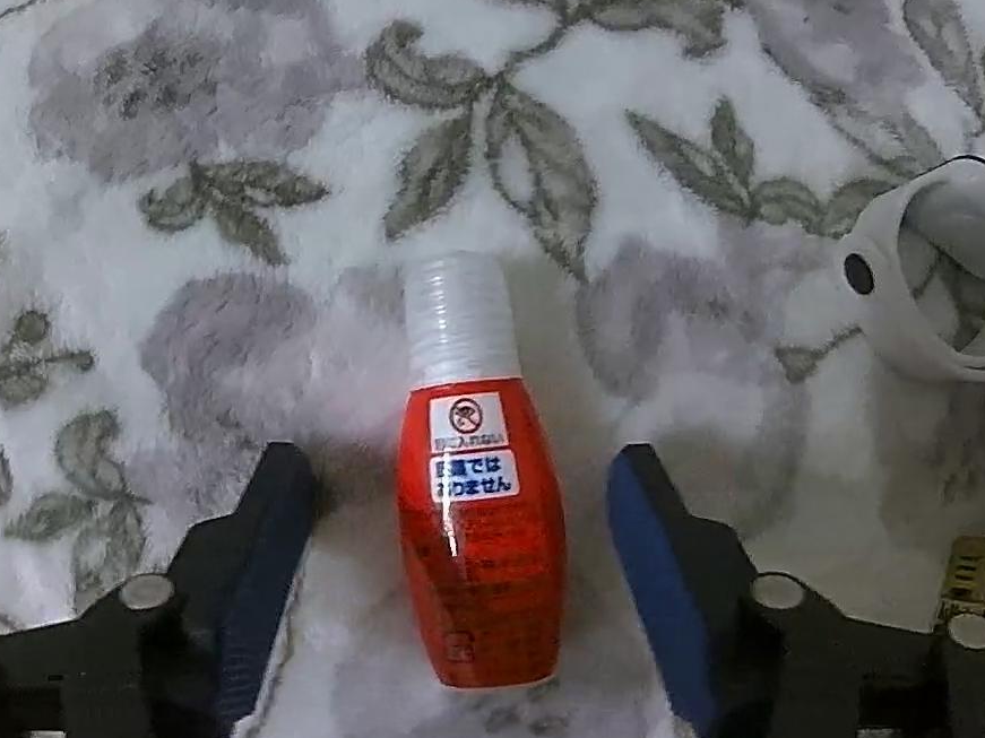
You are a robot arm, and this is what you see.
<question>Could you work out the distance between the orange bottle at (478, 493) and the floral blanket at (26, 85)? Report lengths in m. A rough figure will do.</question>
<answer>About 0.14 metres.</answer>
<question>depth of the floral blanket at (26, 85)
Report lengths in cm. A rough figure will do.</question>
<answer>About 14 centimetres.</answer>
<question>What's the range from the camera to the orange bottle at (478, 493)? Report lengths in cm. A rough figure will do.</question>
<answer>About 11 centimetres.</answer>
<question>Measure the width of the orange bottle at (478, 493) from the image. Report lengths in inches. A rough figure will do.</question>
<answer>About 1 inch.</answer>
